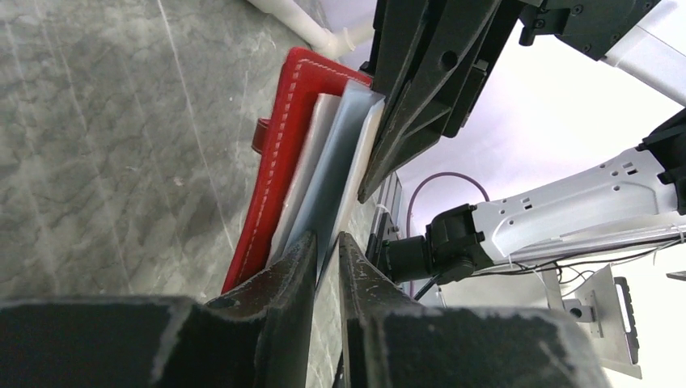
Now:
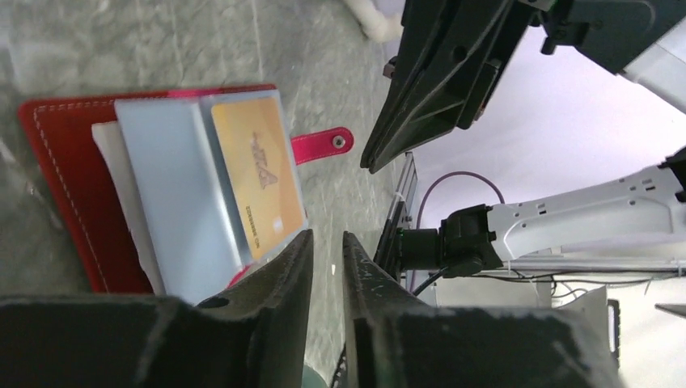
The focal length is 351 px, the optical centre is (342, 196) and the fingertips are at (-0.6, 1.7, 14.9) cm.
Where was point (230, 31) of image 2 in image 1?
[145, 74]
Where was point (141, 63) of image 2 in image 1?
[27, 123]
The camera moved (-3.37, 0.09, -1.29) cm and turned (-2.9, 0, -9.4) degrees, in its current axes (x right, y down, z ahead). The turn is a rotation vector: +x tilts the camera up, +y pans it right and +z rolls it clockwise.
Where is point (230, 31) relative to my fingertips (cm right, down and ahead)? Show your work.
Match in image 1: (145, 74)
Lens distortion: small
Without the rotation = (145, 74) rotated by (2.9, 0, 9.4) degrees = (165, 22)
Shift in x = 165 - 230 = -65 px
Pixels from centre = 165 - 342 = -177 px
Depth = (focal length * move right - pixels from centre * move ahead) / shift = (351 * (-3.37) - (-177) * (-1.29)) / (-65) = (-1182.87 - 228.33) / (-65) = -1411.2 / (-65) = 21.7 cm
Right of the camera = (x - centre x) * depth / focal length = (230 - 342) * 21.7 / 351 = -6.9 cm
Down from the camera = (y - centre y) * depth / focal length = (31 - 196) * 21.7 / 351 = -10.2 cm
Offset = (right, down, depth) - fingertips = (-6.9, -10.2, 21.7) - (-0.6, 1.7, 14.9) = (-6.3, -11.9, 6.8) cm
Between the fingers? no
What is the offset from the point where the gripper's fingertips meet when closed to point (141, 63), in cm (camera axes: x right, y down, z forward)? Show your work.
Match in image 1: (27, 123)
Lens distortion: small
Without the rotation = (27, 123) rotated by (2.9, 0, 9.4) degrees = (40, 53)
Shift in x = 40 - 141 = -101 px
Pixels from centre = 40 - 342 = -302 px
Depth = (focal length * move right - pixels from centre * move ahead) / shift = (351 * (-3.37) - (-302) * (-1.29)) / (-101) = (-1182.87 - 389.58) / (-101) = -1572.45 / (-101) = 15.6 cm
Right of the camera ≈ -9.1 cm
Down from the camera ≈ -6.0 cm
Offset = (right, down, depth) - fingertips = (-9.1, -6.0, 15.6) - (-0.6, 1.7, 14.9) = (-8.5, -7.7, 0.7) cm
Between the fingers? no
